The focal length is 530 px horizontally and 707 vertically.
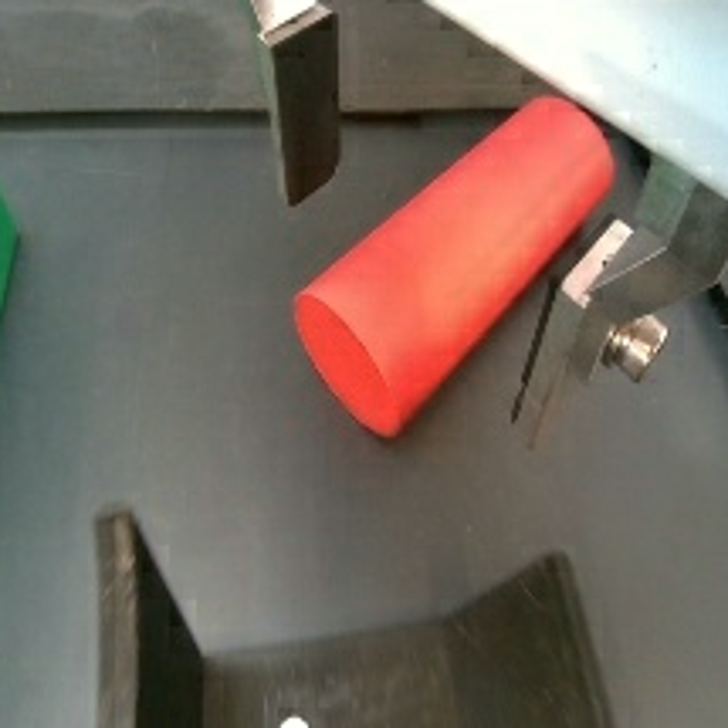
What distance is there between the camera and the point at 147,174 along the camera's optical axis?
10.34 inches

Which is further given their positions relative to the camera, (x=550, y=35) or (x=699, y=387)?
(x=699, y=387)

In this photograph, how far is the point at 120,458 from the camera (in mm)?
187

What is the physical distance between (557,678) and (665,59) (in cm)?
10.7

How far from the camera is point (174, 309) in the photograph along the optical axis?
22.2 centimetres

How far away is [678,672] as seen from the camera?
159 mm

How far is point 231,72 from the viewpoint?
0.277m

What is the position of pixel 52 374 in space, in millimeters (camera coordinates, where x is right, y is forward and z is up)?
(-118, 203, -3)

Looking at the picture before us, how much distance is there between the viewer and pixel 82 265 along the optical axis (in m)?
0.231

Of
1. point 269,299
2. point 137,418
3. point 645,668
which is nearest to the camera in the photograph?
point 645,668

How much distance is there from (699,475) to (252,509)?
0.541ft

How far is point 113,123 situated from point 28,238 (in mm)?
68

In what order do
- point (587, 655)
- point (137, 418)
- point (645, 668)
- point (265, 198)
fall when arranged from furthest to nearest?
point (265, 198) > point (137, 418) > point (645, 668) > point (587, 655)

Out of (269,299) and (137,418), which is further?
(269,299)

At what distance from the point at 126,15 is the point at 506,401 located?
23.2 centimetres

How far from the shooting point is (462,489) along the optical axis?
0.187m

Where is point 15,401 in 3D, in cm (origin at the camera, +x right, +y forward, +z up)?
(-12.8, 19.6, -1.0)

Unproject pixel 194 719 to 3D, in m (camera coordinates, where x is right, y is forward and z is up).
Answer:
(-0.043, 0.133, -0.068)

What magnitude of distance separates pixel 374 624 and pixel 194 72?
225 millimetres

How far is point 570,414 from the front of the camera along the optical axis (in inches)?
8.08

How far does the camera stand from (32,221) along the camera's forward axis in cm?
24.3

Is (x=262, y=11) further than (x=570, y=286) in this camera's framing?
Yes

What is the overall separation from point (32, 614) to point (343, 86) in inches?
8.92
